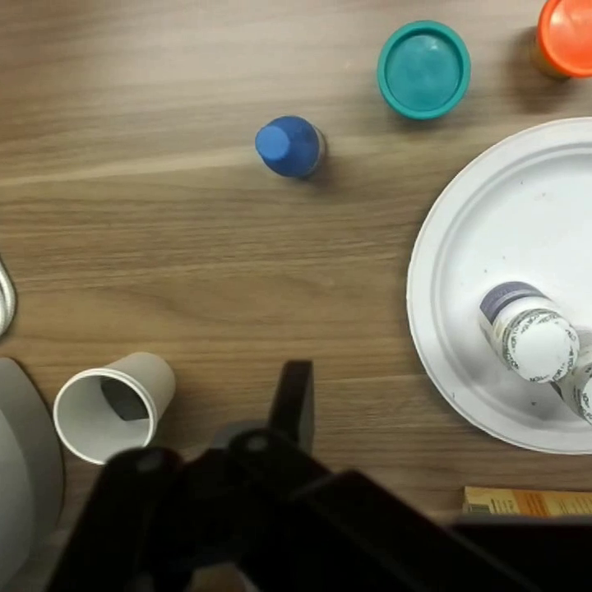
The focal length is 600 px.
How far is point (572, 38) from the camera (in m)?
0.324
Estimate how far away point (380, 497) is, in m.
0.093
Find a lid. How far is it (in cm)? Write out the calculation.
Position in the image: (423, 60)
Edges: (377, 69), (469, 69)
Apparent size = 469 − 377 = 92 px
Physical size ≈ 5.0 cm
Depth = focal length × physical size / apparent size = 600 × 5.0 / 92 = 32.6 cm
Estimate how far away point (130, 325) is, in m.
0.425
